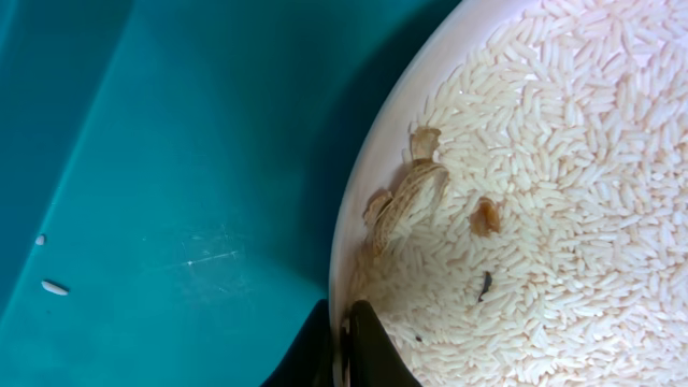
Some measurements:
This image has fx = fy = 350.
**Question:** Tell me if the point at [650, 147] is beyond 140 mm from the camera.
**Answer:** No

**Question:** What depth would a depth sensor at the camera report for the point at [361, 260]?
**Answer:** 93 mm

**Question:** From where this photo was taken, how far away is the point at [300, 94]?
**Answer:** 90 mm

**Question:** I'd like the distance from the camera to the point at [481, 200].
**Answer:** 91 mm

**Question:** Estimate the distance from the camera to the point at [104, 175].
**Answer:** 94 mm

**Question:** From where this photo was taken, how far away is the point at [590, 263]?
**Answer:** 97 mm

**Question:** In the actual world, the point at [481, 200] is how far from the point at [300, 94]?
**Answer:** 54 mm

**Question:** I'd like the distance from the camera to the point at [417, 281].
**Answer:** 95 mm

